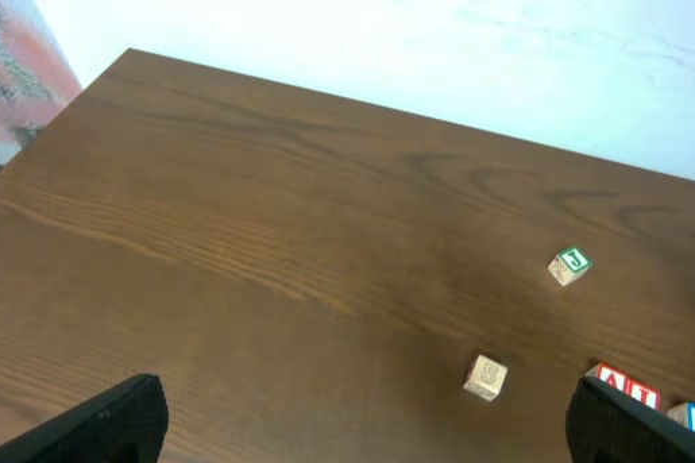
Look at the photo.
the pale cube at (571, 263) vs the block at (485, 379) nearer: The block.
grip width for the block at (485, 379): 1.3 inches.
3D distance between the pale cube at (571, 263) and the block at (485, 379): 7.1 inches.
